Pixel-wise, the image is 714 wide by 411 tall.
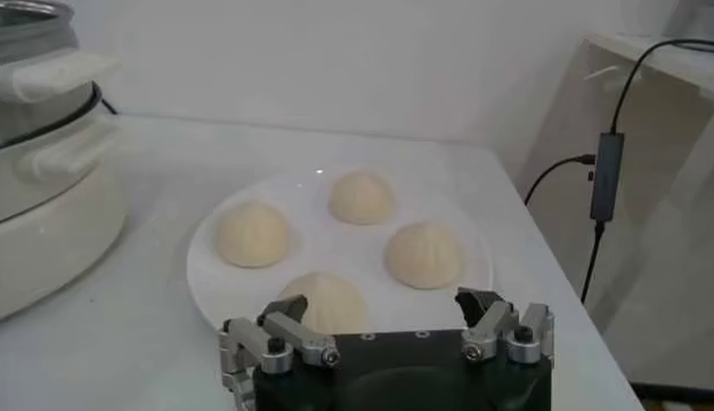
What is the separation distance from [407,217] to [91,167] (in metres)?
0.347

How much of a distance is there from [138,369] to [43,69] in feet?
0.765

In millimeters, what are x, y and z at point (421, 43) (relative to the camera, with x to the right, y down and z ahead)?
(107, -268, 626)

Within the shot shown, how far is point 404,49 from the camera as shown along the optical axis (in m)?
0.633

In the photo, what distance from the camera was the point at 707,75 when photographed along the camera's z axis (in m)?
0.389

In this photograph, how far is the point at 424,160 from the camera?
65.3 cm

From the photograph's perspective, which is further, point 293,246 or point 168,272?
point 293,246

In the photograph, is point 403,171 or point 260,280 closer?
point 260,280

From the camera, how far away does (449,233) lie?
15.84 inches

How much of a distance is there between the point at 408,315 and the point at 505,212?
253 millimetres

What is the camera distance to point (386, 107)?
696 mm

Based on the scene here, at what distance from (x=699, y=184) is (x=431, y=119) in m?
0.401

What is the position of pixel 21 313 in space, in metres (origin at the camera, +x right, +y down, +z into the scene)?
(-0.294, 0.095, 0.329)

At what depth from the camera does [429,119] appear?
2.297 feet

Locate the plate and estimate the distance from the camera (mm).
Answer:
(338, 264), 406 mm

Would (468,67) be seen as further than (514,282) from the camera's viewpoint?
Yes

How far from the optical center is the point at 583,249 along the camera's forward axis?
70.4 centimetres

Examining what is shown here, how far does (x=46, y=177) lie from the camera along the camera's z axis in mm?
301
